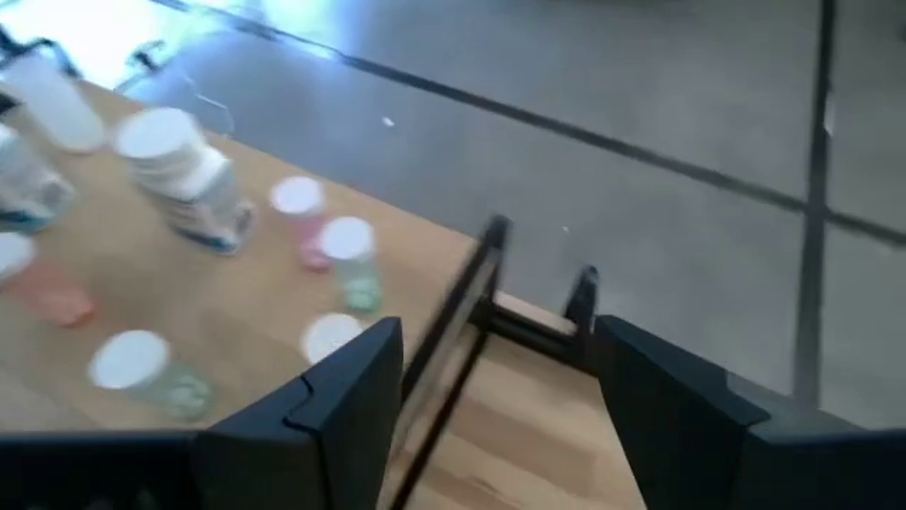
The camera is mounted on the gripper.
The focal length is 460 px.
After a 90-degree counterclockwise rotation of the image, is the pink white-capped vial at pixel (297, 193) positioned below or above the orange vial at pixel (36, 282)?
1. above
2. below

1

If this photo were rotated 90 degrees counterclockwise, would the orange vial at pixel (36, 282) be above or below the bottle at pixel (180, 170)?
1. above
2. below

2

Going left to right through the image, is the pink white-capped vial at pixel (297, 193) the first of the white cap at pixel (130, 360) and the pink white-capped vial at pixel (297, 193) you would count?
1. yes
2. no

2

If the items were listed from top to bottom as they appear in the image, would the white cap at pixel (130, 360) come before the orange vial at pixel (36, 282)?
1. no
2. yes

1

